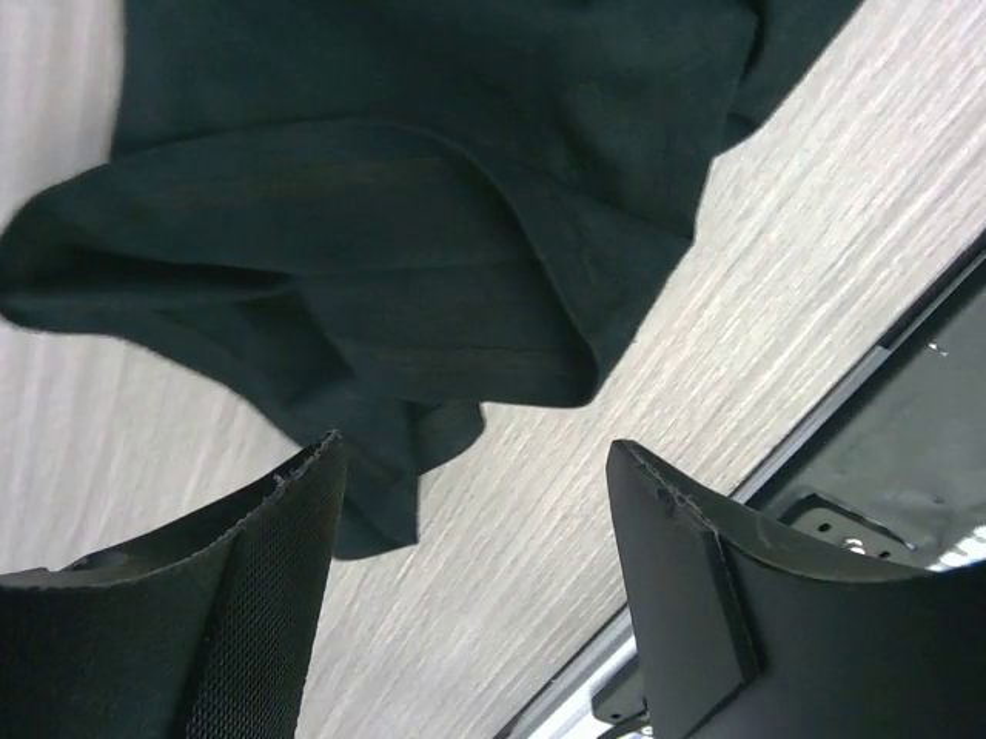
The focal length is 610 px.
aligned with the black cloth @ <385, 214> within 0.021 m? Answer: No.
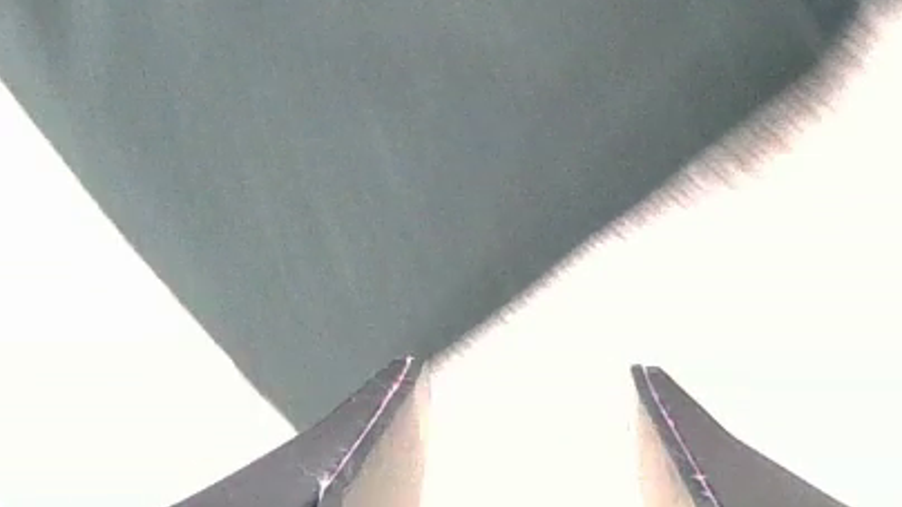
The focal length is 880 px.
aligned with the black cloth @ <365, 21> within 0.023 m? Answer: No.
